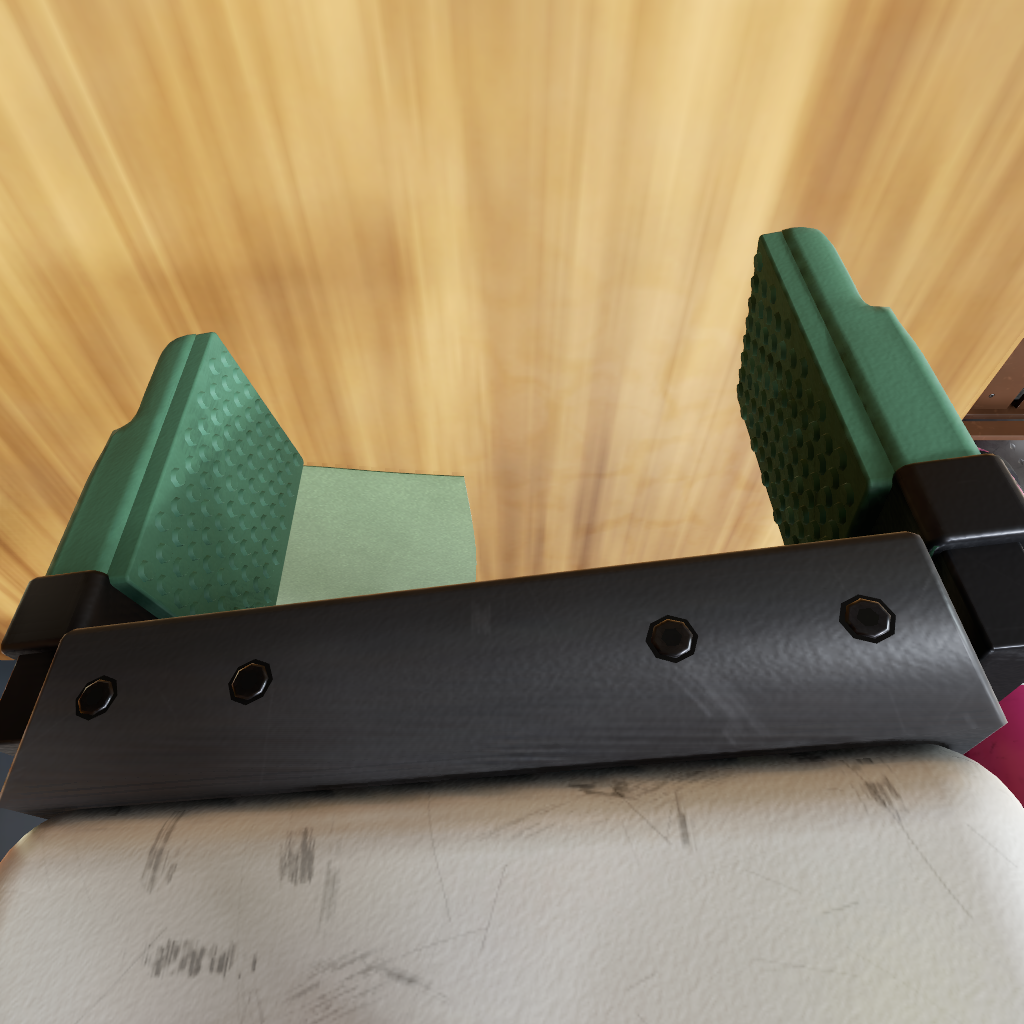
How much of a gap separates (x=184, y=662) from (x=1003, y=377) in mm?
902

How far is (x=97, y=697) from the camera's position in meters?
0.07

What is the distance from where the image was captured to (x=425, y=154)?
24.4 centimetres

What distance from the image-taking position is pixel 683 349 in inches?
12.41

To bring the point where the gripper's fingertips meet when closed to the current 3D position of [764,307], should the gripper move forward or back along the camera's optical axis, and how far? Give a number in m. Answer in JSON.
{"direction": "back", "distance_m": 0.019}

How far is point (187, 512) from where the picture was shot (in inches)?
4.10

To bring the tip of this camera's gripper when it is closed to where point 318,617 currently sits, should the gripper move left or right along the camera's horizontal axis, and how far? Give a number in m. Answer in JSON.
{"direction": "left", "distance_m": 0.018}

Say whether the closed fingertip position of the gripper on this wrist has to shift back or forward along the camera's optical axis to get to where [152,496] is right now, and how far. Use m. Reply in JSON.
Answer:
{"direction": "back", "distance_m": 0.031}

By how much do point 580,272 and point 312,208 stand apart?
0.367 feet

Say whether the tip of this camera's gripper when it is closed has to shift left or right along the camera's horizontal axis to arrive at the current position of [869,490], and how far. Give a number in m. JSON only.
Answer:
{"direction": "right", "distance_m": 0.046}

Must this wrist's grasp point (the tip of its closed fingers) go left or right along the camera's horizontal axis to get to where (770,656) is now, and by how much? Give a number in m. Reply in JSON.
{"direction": "right", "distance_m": 0.027}

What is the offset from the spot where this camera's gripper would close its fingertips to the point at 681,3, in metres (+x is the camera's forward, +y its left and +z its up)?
(0.080, -0.057, 0.132)

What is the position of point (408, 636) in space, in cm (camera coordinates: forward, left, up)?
(6.8, 1.1, -1.3)

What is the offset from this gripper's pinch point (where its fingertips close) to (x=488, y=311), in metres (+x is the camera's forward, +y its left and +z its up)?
(0.170, 0.007, 0.062)

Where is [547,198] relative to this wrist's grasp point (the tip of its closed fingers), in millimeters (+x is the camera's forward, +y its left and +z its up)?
(129, -17, 94)

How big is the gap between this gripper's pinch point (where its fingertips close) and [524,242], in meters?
0.17

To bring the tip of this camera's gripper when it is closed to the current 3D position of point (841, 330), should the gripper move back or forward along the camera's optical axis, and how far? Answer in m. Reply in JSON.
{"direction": "back", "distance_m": 0.038}

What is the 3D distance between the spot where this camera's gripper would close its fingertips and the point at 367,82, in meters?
0.16

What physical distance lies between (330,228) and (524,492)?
0.612 feet

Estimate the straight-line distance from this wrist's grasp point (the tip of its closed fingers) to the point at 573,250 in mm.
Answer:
170
